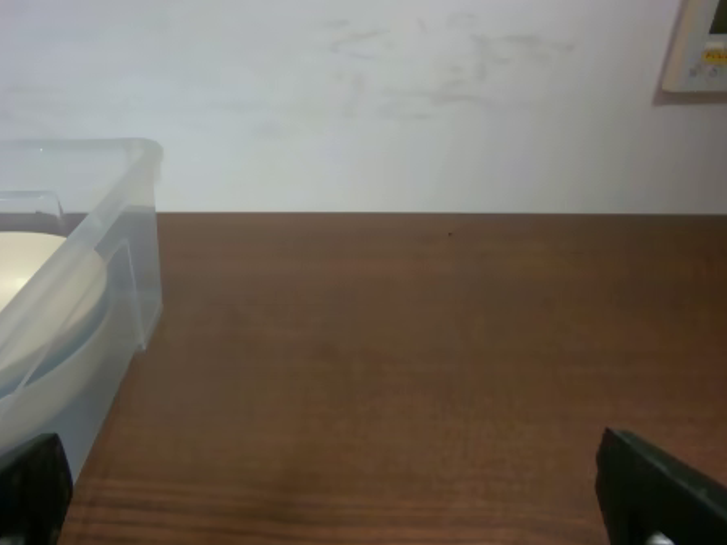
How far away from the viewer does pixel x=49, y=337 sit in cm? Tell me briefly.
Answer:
Maybe 23.4 cm.
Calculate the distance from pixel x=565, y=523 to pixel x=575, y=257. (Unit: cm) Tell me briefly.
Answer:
About 31.8 cm, straight-line.
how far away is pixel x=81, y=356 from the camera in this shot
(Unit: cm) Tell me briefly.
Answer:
Depth: 28.7 cm.
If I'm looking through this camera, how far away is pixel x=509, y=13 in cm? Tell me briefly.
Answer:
Somewhere near 53.1 cm.
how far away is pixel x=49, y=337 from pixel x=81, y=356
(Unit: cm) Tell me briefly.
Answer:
5.7 cm or so.
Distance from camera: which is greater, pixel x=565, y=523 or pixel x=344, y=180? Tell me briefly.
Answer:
Farther: pixel x=344, y=180
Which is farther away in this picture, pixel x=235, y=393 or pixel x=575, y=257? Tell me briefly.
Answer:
The farther one is pixel x=575, y=257.
